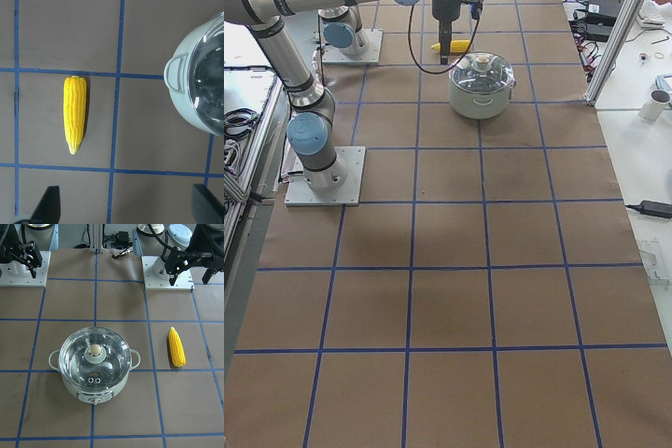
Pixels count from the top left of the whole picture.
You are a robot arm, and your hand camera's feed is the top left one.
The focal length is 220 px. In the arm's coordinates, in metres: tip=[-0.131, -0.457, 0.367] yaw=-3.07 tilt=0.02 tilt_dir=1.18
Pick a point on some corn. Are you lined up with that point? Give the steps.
Corn: pixel (74, 113)
Going straight down, the gripper lands at: (113, 116)
Offset right in the picture ≈ -0.089 m
Offset up in the picture ≈ 0.015 m
Picture right, in the arm's axes = (cos(yaw), sin(yaw)) = (cos(-3.07), sin(-3.07)) = (-0.997, -0.072)
Picture up, in the arm's axes = (-sin(yaw), cos(yaw)) = (0.072, -0.997)
Move = offset right × picture right + offset up × picture up = -0.089 × (-0.997, -0.072) + 0.015 × (0.072, -0.997) = (0.090, -0.009) m
New position = tip + move = (-0.131, -0.457) + (0.090, -0.009) = (-0.041, -0.466) m
Distance to move = √(0.090² + (-0.009)²) = 0.090 m
Lined up (within 0.02 m)? 0.090 ≥ 0.02, so no
